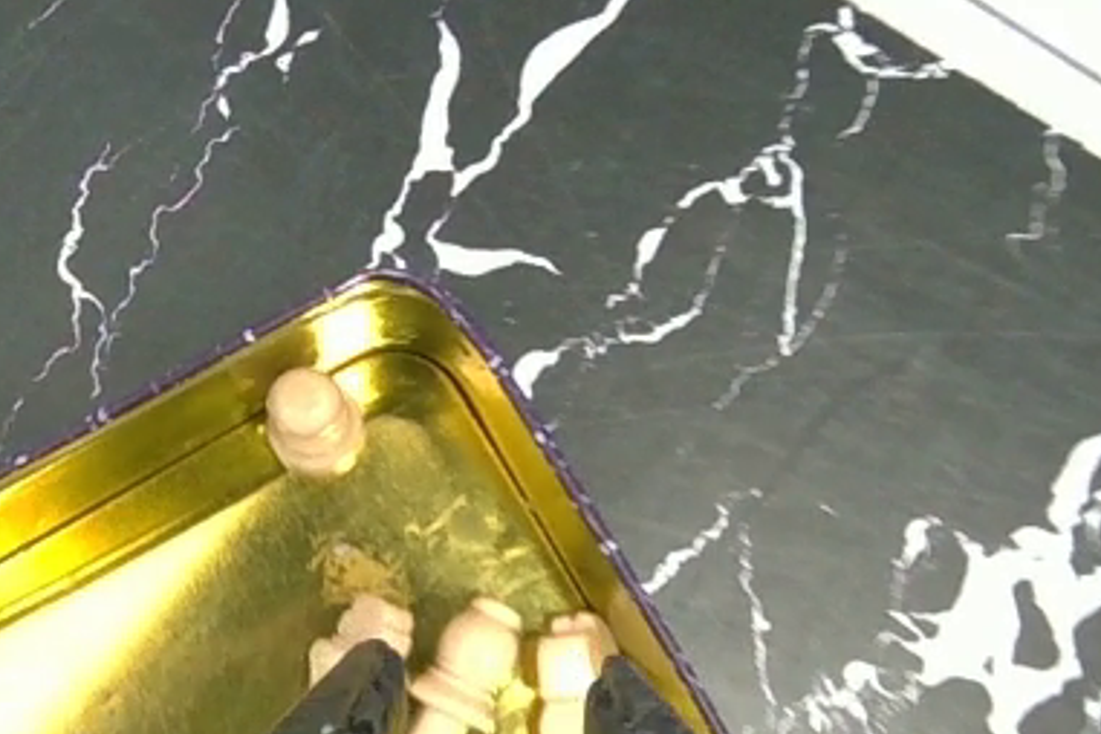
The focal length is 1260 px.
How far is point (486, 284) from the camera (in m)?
0.228
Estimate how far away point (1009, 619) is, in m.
0.230
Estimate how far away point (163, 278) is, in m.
0.223
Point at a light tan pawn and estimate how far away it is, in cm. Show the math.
Pixel: (313, 417)
Edges: (267, 423), (362, 423)
Span in pixels = 362 − 267 = 95 px
True span ≈ 1.6 cm
Depth = focal length × true span / span in pixels = 1260 × 1.6 / 95 = 21.2 cm
